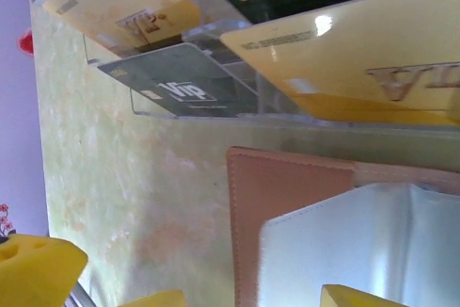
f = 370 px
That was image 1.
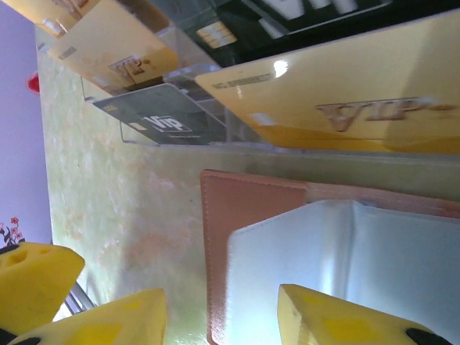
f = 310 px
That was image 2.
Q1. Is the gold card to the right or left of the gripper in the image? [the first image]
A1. left

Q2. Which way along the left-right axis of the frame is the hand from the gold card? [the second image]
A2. right

